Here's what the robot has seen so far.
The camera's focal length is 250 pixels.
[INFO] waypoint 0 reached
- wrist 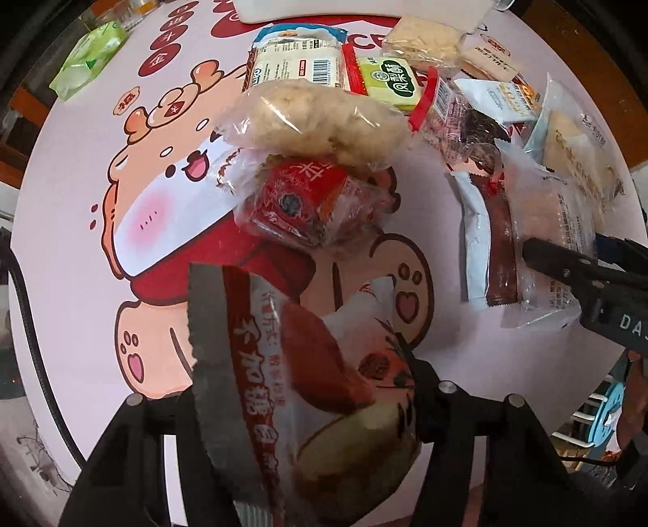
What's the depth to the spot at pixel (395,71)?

127 millimeters

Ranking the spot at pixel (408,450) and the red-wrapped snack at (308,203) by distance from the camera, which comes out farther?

The red-wrapped snack at (308,203)

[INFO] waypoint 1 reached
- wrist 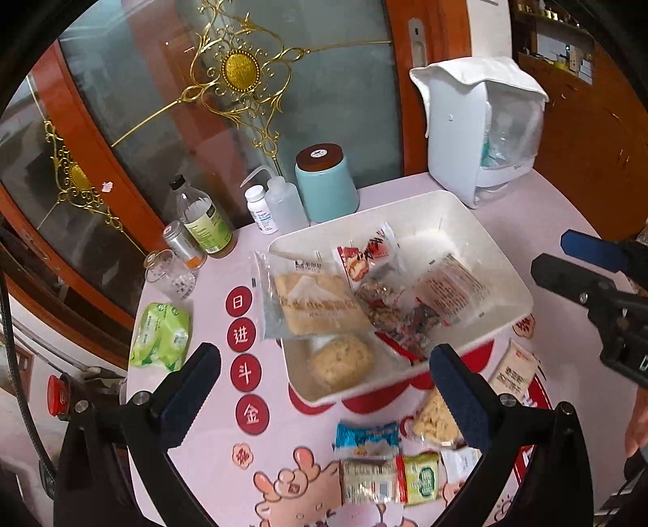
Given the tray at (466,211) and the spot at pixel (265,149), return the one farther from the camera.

The spot at pixel (265,149)

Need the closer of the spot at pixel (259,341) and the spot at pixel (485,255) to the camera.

The spot at pixel (485,255)

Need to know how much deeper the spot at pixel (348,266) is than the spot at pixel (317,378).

75 millimeters

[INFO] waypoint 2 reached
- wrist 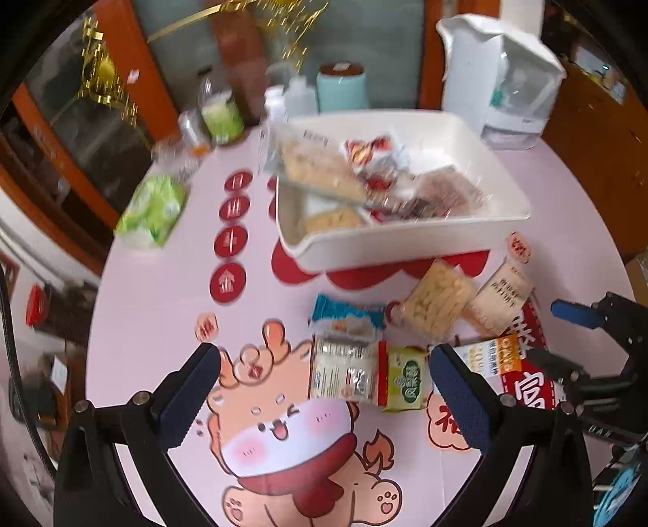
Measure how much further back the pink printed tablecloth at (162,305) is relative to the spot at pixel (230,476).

110 millimeters

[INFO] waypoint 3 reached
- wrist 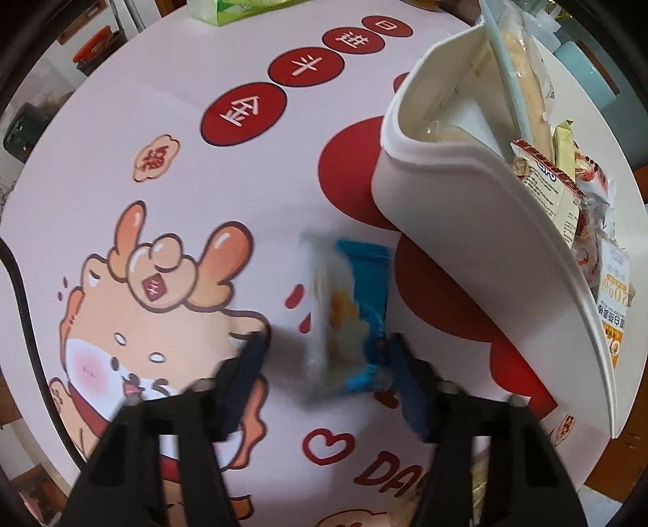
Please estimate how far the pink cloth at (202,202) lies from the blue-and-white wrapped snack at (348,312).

101 millimeters

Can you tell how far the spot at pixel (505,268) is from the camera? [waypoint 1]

274 millimeters

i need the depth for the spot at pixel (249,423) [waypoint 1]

304 millimeters

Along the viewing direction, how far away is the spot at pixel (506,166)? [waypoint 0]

116 millimeters

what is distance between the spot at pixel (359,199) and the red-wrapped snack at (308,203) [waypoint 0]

27 millimeters

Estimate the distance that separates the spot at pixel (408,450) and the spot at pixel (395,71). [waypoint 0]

211 millimeters

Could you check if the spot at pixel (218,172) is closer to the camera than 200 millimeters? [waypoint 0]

Yep

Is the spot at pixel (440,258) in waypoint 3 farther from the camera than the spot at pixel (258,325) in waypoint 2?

Nope

